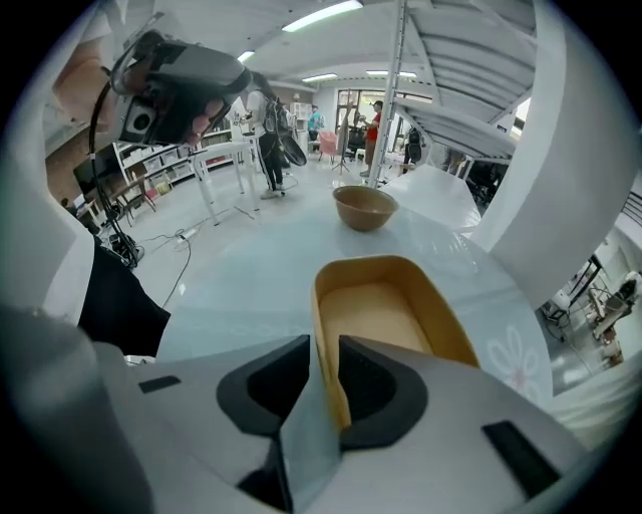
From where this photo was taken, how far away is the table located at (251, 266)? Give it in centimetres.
approximately 18.5 centimetres
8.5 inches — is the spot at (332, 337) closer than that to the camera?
yes
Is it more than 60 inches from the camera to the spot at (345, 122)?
yes
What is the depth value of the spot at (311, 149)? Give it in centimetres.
approximately 364.2 centimetres
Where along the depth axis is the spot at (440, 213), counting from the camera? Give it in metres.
approximately 0.601 metres
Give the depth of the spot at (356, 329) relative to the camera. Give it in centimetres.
approximately 14.3 centimetres
